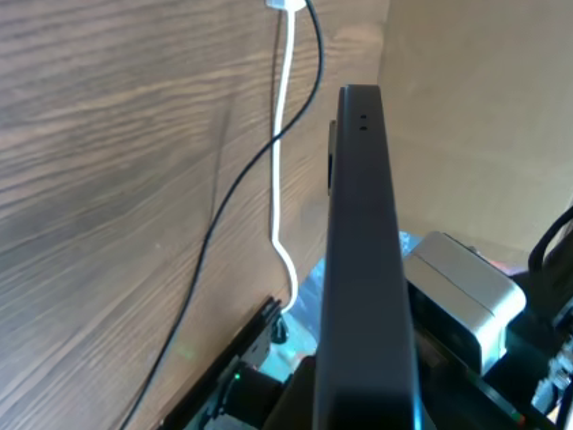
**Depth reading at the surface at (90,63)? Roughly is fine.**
12 inches.

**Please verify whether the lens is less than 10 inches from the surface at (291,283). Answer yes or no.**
No.

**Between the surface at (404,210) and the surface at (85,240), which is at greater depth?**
The surface at (404,210).

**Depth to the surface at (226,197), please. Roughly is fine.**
19 inches.

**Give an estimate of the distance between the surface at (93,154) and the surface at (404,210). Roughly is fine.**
30 inches.

